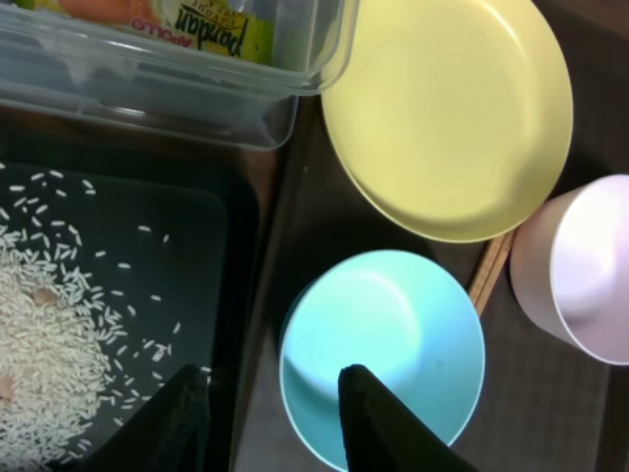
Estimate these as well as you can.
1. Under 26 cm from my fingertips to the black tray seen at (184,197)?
yes
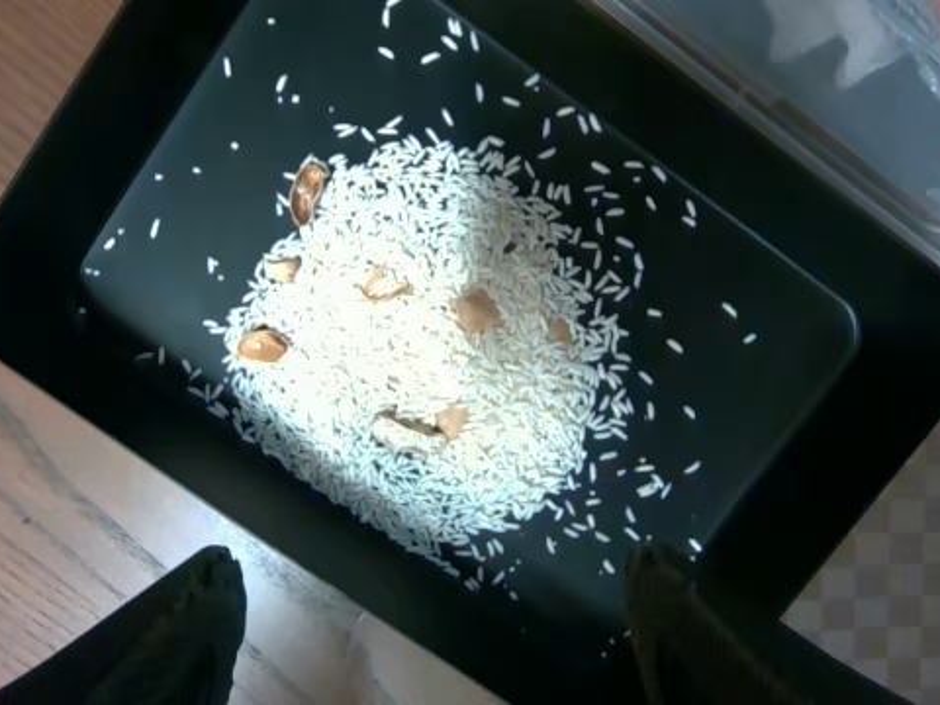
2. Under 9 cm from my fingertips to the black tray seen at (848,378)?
no
